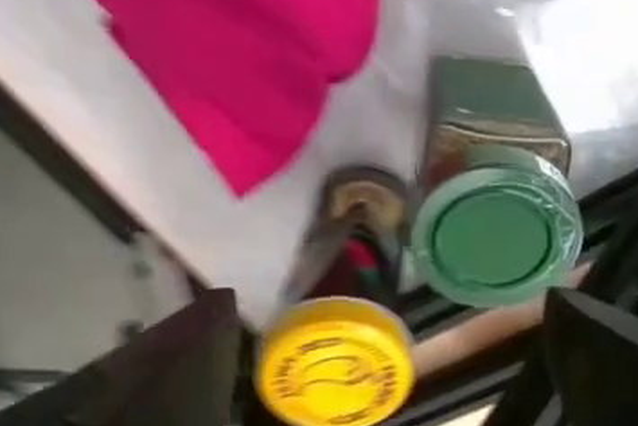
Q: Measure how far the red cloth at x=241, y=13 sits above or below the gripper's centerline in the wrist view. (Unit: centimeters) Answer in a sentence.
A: The vertical component of the red cloth at x=241, y=13's offset from the gripper axis, in the wrist image, is 5.0 cm up.
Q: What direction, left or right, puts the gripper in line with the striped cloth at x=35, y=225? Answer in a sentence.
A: I don't see a striped cloth.
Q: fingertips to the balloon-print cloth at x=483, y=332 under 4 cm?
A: I can't see the balloon-print cloth here.
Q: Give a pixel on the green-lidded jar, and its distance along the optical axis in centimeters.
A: x=495, y=229, 15.2 cm
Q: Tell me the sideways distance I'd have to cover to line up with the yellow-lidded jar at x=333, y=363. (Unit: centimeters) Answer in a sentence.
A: To line the gripper up with the yellow-lidded jar at x=333, y=363, it needs to move 1.2 cm to the left.
